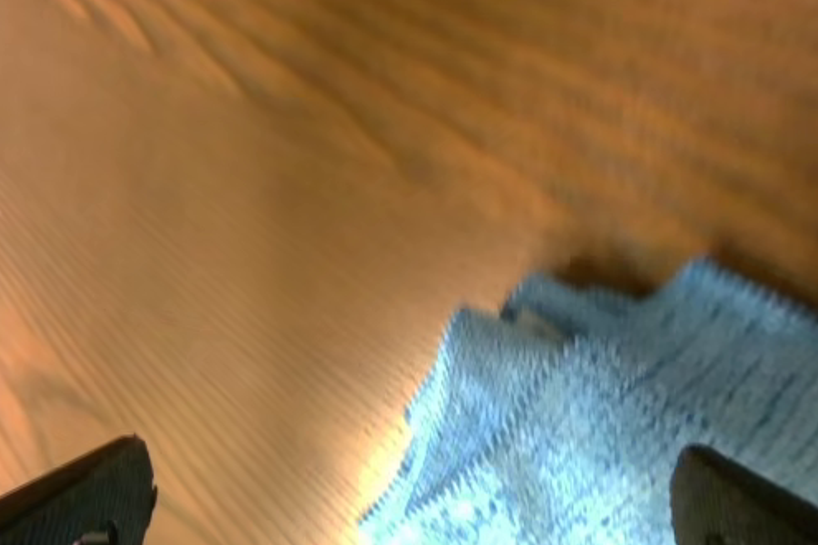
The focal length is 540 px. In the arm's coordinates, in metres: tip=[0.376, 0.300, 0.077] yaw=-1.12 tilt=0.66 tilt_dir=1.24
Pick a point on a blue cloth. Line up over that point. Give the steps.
Blue cloth: at (579, 385)
Where the gripper would land: (492, 431)
Error right in the picture: about 0.021 m
Error up in the picture: about 0.013 m
Picture right, in the arm's axes = (cos(yaw), sin(yaw)) = (cos(-1.12), sin(-1.12)) = (0.436, -0.900)
Picture up, in the arm's axes = (-sin(yaw), cos(yaw)) = (0.900, 0.436)
Move = error right * picture right + error up * picture up = 0.021 * (0.436, -0.900) + 0.013 * (0.900, 0.436) = (0.021, -0.013) m
Target = tip + move = (0.376, 0.300) + (0.021, -0.013) = (0.397, 0.287) m
Distance to move = sqrt(0.021^2 + (-0.013)^2) = 0.025 m
Lined up already (within 0.02 m)? 0.025 >= 0.02, so no
